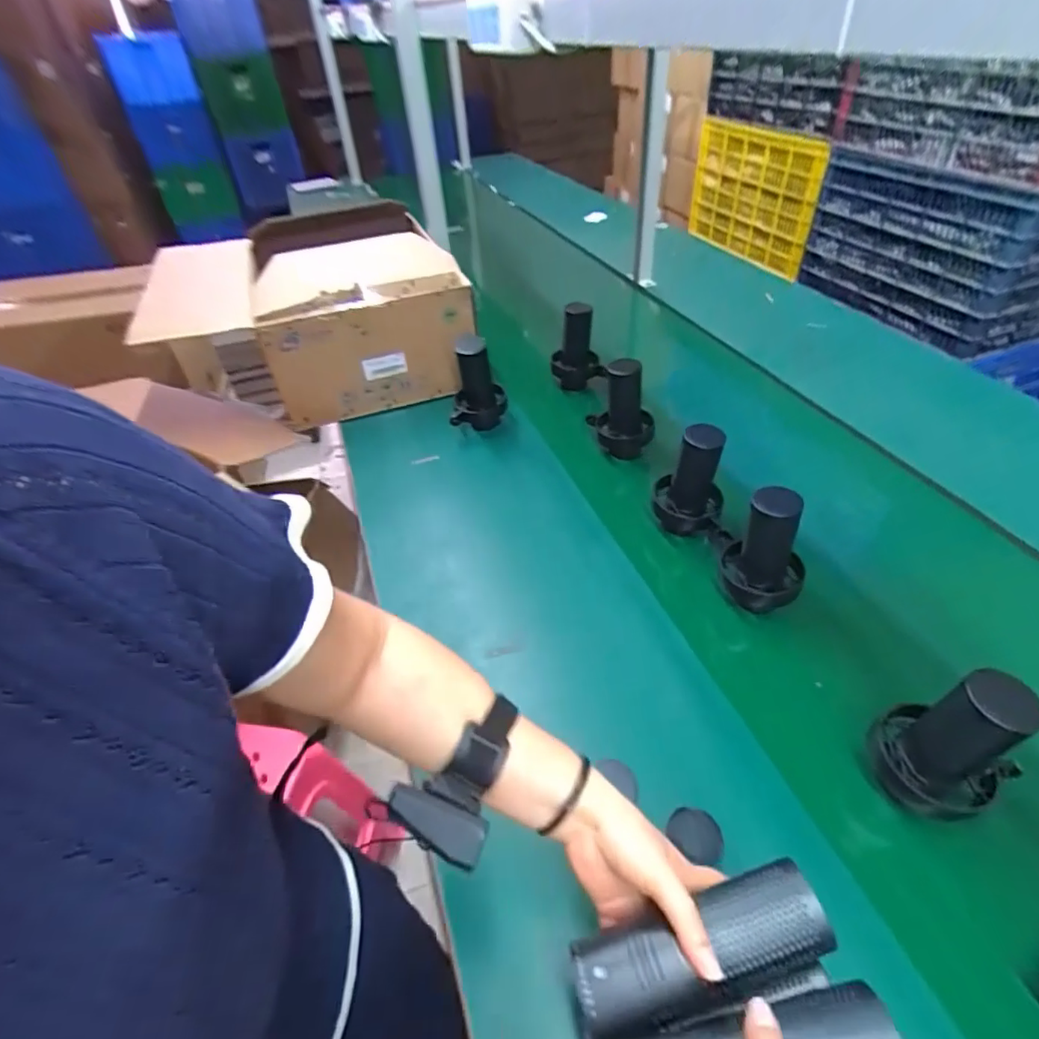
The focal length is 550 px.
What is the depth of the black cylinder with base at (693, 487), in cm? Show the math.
Opposite edges: (691, 424), (687, 537)
Real span ≈ 15.9 cm
Span in the image = √((691 - 687)² + (537 - 424)²) = 113 px
Depth = focal length · real span / span in the image = 550 · 15.9 / 113 = 77.4 cm
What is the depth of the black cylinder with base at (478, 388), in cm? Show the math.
Opposite edges: (483, 339), (476, 431)
Real span ≈ 16.4 cm
Span in the image = √((483 - 476)² + (431 - 339)²) = 92 px
Depth = focal length · real span / span in the image = 550 · 16.4 / 92 = 98.0 cm
